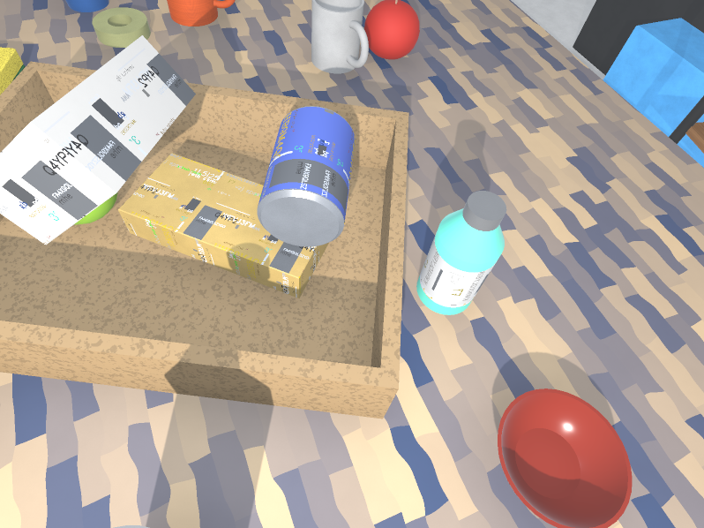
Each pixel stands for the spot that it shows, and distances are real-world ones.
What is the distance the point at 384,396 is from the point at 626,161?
478 millimetres

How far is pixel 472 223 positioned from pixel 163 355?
0.241m

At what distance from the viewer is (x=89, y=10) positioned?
0.659 meters

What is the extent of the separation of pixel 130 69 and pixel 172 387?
253 millimetres

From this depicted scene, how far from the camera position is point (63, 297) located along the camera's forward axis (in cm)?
39.8

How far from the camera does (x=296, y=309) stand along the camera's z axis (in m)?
0.412

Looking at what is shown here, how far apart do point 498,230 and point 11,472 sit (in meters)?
0.403

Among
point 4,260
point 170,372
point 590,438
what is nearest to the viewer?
point 170,372

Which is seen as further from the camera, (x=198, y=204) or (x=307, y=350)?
(x=198, y=204)

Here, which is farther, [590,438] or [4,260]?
[4,260]

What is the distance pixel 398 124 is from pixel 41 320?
0.378 m

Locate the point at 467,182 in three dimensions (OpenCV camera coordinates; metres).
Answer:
(0.137, -0.097, 0.530)

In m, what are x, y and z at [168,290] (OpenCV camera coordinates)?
(-0.170, 0.025, 0.411)

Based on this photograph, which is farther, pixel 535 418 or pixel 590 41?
pixel 590 41

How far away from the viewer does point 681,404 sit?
39.5 centimetres

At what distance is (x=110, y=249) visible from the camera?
1.412 ft

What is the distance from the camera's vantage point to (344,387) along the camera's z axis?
311 millimetres

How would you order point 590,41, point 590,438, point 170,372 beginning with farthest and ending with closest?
1. point 590,41
2. point 590,438
3. point 170,372

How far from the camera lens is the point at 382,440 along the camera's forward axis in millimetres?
356

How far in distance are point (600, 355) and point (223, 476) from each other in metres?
0.346

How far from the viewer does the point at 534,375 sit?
1.308ft

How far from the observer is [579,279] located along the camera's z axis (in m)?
0.463

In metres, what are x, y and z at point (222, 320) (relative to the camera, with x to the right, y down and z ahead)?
(-0.116, 0.051, 0.399)
